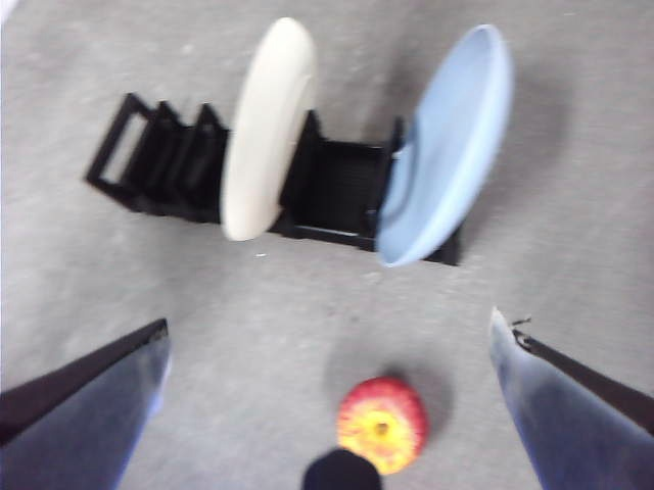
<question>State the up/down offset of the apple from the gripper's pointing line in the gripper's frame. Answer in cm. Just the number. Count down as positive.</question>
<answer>+17.0</answer>
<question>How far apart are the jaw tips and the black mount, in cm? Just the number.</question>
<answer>37.5</answer>
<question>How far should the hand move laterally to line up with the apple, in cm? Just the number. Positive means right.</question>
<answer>+3.6</answer>
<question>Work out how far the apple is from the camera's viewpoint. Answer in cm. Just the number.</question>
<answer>34.4</answer>
